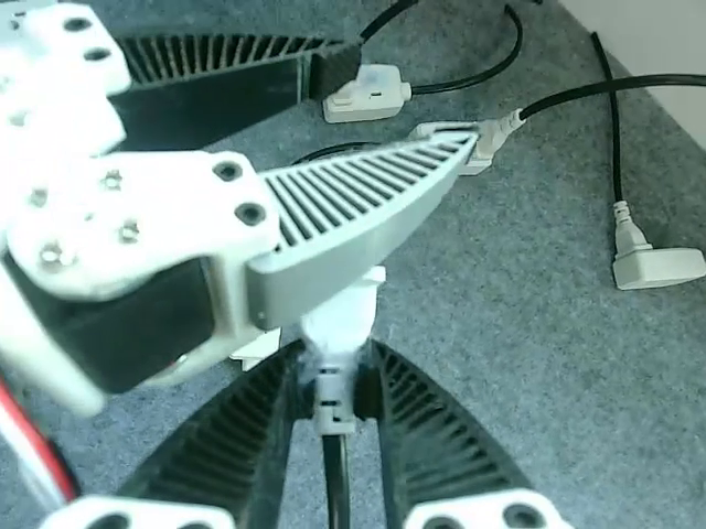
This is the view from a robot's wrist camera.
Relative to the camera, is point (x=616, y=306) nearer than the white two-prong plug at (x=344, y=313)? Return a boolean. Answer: False
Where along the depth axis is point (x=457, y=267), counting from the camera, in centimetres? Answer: 32.2 cm
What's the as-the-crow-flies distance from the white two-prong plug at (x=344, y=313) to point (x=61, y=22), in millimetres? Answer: 88 mm
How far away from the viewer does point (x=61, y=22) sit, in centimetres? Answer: 10.1 cm
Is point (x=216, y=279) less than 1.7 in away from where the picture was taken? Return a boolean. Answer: False
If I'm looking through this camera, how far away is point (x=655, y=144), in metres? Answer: 0.362 m
